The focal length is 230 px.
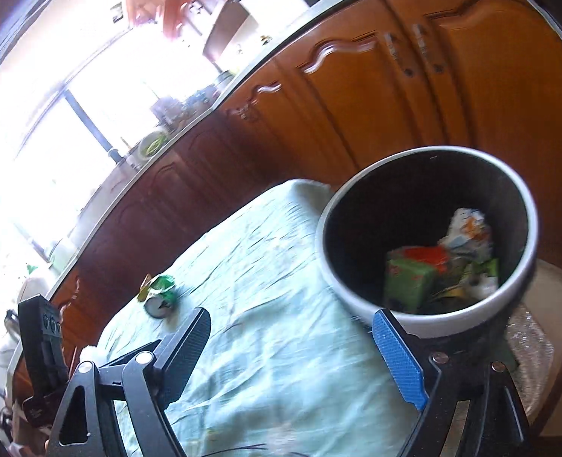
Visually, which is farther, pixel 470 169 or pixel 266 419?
pixel 470 169

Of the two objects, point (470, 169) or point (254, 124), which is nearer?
point (470, 169)

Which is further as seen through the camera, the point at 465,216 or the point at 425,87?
the point at 425,87

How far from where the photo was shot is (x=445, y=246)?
0.22m

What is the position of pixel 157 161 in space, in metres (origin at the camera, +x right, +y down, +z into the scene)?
(-0.806, -0.447, 1.325)

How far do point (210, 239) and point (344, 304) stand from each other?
353 mm

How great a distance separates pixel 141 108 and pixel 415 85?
2.19 m

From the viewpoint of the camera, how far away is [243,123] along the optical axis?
122.8 cm

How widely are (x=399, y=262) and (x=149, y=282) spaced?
440mm

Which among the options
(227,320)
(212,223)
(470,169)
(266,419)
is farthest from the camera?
(212,223)

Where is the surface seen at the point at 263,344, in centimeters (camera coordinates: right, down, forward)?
(-1.7, 11.1, 20.2)

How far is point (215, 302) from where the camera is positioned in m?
0.30

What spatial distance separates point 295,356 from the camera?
17.2cm

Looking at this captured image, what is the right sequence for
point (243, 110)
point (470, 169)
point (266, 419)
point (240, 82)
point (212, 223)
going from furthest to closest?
point (212, 223), point (243, 110), point (240, 82), point (470, 169), point (266, 419)

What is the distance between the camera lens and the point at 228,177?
5.158 feet

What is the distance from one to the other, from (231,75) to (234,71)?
0.20 metres

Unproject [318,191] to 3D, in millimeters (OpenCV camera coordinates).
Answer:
(69, -68, 423)

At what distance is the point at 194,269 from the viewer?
420mm

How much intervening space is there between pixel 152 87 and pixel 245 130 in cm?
131.9

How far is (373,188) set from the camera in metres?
0.25

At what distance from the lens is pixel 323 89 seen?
60.9cm

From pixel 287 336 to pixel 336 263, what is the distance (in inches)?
3.15

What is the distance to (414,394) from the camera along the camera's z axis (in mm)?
57
